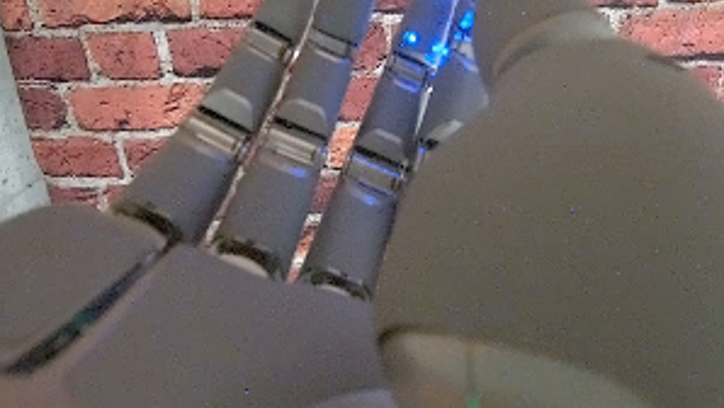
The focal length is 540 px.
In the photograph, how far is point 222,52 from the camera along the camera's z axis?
702mm

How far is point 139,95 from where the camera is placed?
0.734 m

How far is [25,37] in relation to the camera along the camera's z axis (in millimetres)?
705

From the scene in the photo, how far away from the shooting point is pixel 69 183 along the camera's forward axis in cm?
81.0

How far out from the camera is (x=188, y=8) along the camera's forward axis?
67.8 centimetres

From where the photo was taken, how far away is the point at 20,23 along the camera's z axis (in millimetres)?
695

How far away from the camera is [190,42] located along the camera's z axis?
0.698 meters
